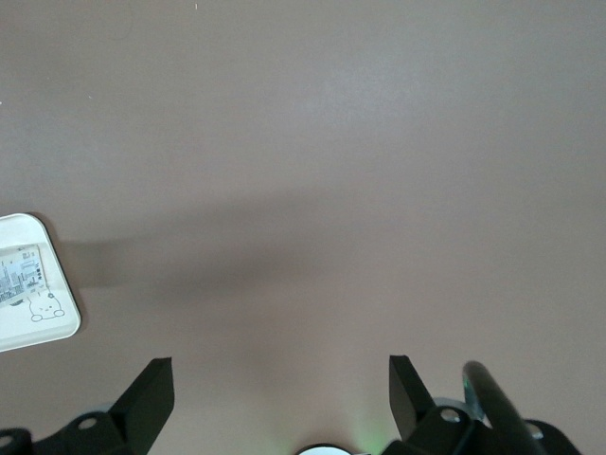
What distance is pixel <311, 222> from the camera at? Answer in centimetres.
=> 57 cm
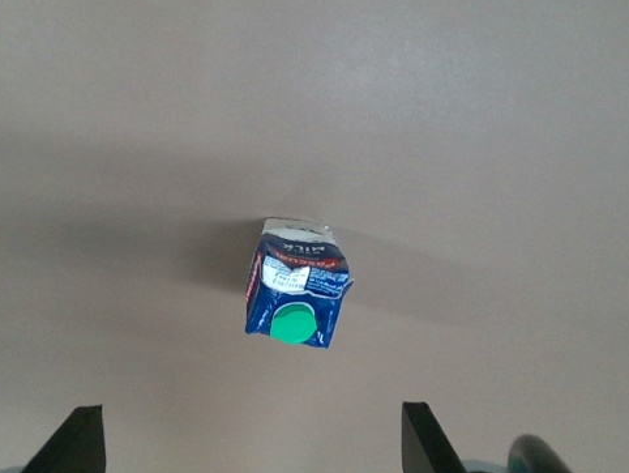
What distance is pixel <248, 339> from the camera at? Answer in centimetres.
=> 59 cm
